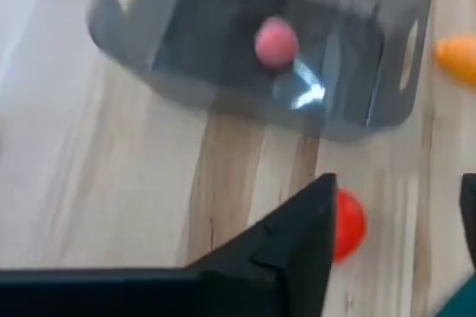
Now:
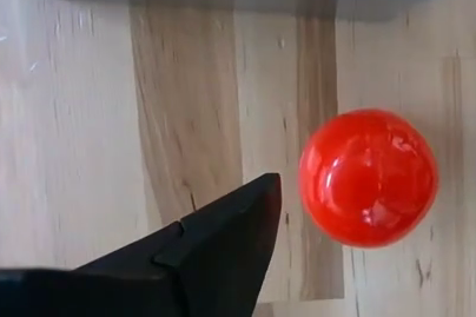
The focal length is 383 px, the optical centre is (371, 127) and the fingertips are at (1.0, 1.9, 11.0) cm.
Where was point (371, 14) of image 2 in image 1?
[341, 137]
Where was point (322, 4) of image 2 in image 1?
[315, 126]
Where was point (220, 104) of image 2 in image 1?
[245, 175]
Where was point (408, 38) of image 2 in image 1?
[358, 156]
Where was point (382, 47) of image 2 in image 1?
[343, 157]
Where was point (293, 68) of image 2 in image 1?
[292, 164]
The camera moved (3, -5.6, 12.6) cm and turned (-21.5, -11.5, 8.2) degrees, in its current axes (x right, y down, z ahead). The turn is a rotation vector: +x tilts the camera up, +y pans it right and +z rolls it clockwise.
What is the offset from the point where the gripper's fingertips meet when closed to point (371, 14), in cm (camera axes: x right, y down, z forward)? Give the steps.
Same point in image 1: (341, 137)
Lens distortion: small
With the camera's turn undone = (341, 137) rotated by (21.5, 11.5, -8.2) degrees = (410, -14)
Parallax in x = 410 - 371 = 39 px
Pixels from centre = 410 - 371 = 39 px
Depth = (focal length · move right - pixels from centre · move ahead) / parallax = (383 · 3 - 39 · 12.6) / 39 = (1149 - 491.4) / 39 = 657.6 / 39 = 16.9 cm
Right of the camera = (x - centre x) · depth / focal length = (371 - 371) · 16.9 / 383 = 0.0 cm
Down from the camera = (y - centre y) · depth / focal length = (14 - 127) · 16.9 / 383 = -5.0 cm
From the fingertips = (right, down, depth) - fingertips = (0.0, -5.0, 16.9) - (1.0, 1.9, 11.0) = (-1.0, -6.9, 5.9) cm
Would closing now pinch that exact spot? no
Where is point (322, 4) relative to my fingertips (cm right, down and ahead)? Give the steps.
Same point in image 1: (315, 126)
Lens distortion: small
With the camera's turn undone = (315, 126) rotated by (21.5, 11.5, -8.2) degrees = (381, -21)
Parallax in x = 381 - 322 = 59 px
Pixels from centre = 381 - 371 = 10 px
Depth = (focal length · move right - pixels from centre · move ahead) / parallax = (383 · 3 - 10 · 12.6) / 59 = (1149 - 126) / 59 = 1023 / 59 = 17.3 cm
Right of the camera = (x - centre x) · depth / focal length = (322 - 371) · 17.3 / 383 = -2.2 cm
Down from the camera = (y - centre y) · depth / focal length = (4 - 127) · 17.3 / 383 = -5.6 cm
From the fingertips = (right, down, depth) - fingertips = (-2.2, -5.6, 17.3) - (1.0, 1.9, 11.0) = (-3.2, -7.5, 6.3) cm
Would closing now pinch that exact spot? no
